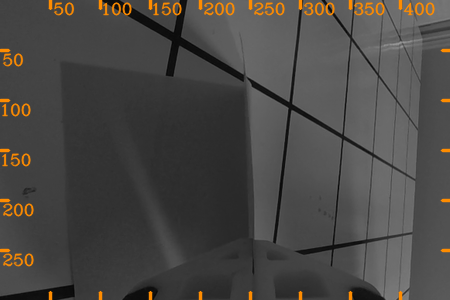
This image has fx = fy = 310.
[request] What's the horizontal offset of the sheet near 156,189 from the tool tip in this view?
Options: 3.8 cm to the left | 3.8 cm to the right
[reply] 3.8 cm to the left
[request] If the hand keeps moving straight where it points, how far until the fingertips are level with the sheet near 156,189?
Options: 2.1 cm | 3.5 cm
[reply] 3.5 cm
